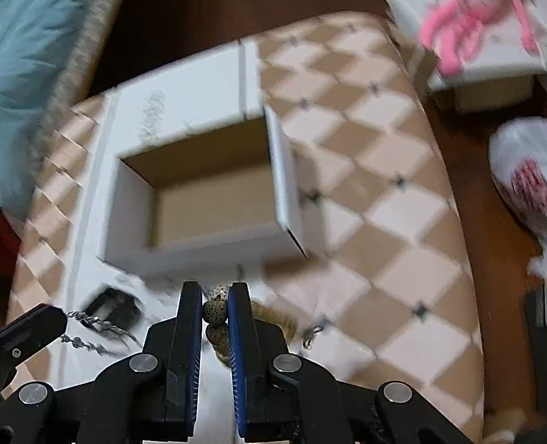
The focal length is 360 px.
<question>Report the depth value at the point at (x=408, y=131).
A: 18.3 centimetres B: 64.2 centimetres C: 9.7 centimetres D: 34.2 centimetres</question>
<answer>D</answer>
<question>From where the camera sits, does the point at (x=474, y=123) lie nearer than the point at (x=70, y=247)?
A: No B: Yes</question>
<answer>A</answer>
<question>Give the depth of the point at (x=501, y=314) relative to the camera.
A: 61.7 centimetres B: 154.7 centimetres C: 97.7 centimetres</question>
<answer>A</answer>
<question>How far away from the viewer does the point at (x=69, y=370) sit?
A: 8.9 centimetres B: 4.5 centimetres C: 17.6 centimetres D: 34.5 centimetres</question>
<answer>D</answer>
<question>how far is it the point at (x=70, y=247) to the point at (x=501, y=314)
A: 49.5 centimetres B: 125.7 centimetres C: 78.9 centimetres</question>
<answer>C</answer>
